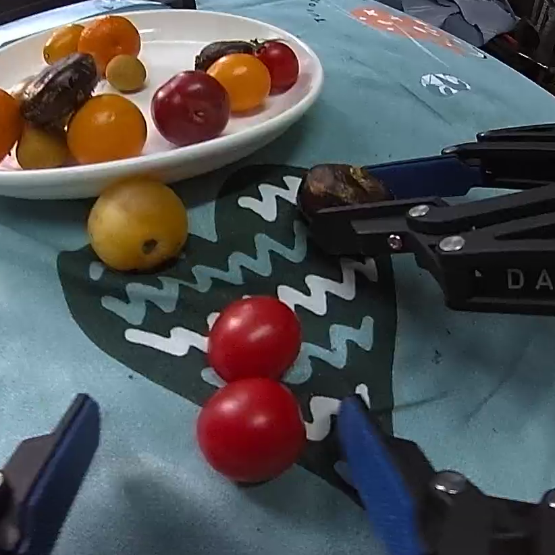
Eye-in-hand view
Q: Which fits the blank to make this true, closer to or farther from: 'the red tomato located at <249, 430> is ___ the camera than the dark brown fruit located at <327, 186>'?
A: Closer to
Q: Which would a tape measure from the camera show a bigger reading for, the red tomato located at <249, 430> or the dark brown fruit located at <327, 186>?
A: The dark brown fruit
